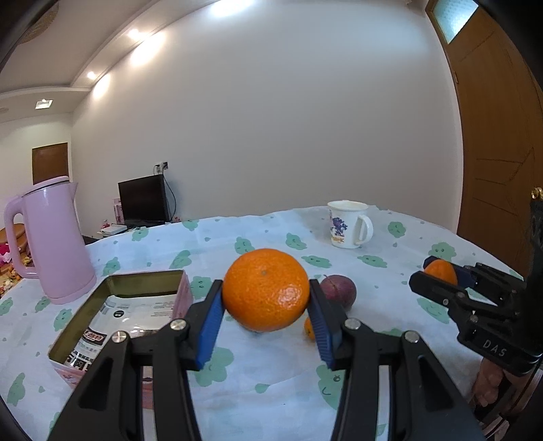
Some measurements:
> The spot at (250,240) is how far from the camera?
486 mm
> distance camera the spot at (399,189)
1169 mm
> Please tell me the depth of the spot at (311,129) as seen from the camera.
1249 mm
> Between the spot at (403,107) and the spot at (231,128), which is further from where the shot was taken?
the spot at (231,128)
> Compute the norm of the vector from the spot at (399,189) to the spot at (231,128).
1284 mm
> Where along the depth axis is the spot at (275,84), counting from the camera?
1213 mm
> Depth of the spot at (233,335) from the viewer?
221 mm
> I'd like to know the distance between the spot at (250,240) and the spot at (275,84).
1308 mm
